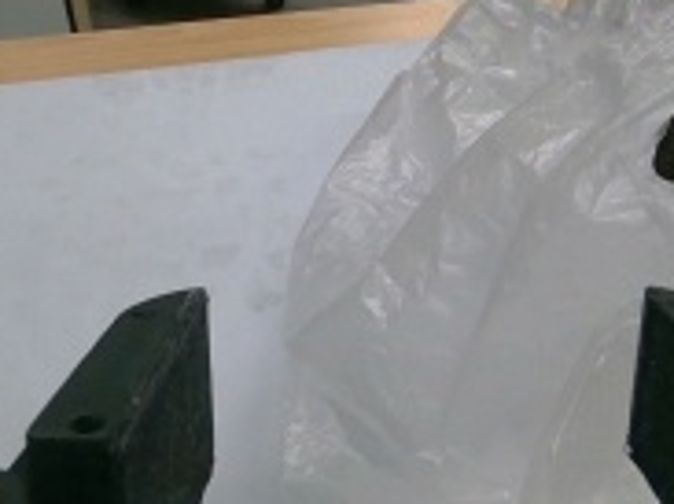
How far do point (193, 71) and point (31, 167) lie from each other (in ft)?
0.34

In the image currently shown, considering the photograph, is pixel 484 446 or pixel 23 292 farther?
pixel 23 292

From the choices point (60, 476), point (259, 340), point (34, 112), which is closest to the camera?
point (60, 476)

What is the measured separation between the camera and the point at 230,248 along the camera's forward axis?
298 millimetres

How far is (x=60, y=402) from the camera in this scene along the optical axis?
0.239 feet

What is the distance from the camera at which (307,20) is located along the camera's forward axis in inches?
19.48

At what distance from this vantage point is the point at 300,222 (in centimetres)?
31.1

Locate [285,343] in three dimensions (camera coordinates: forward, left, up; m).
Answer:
(0.259, 0.017, -0.030)

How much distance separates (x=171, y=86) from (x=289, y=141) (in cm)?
7.6

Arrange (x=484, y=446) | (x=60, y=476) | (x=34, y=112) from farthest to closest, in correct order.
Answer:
(x=34, y=112) > (x=484, y=446) > (x=60, y=476)

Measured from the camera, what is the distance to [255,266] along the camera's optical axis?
289 millimetres

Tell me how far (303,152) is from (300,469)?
16.7 cm

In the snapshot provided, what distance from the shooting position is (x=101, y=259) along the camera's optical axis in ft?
0.95

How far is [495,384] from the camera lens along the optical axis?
0.706 feet

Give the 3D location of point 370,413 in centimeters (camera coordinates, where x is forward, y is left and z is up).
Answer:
(21.8, -0.9, -4.5)

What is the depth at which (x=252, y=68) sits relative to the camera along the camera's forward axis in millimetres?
409

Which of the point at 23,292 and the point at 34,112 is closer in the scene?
the point at 23,292

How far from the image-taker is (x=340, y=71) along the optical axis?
409mm

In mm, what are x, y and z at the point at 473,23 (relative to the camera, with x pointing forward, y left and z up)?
(288, -48, 80)

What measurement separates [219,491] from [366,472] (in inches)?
1.60

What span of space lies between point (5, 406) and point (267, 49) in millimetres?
283

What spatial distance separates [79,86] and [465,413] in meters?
0.27

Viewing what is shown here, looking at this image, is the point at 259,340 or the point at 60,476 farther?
the point at 259,340
